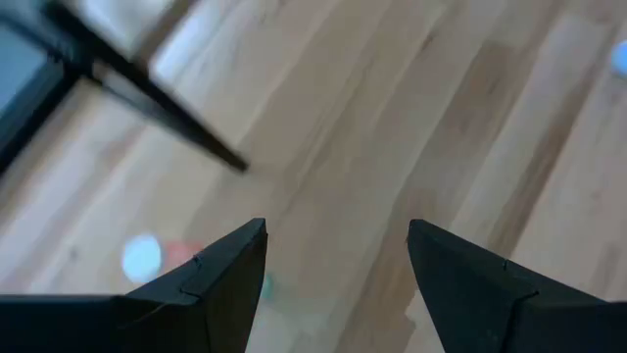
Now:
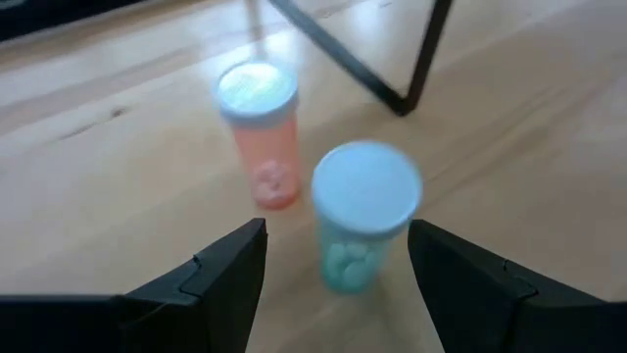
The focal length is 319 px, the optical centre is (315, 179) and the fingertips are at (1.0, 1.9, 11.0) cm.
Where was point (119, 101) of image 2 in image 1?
[68, 244]
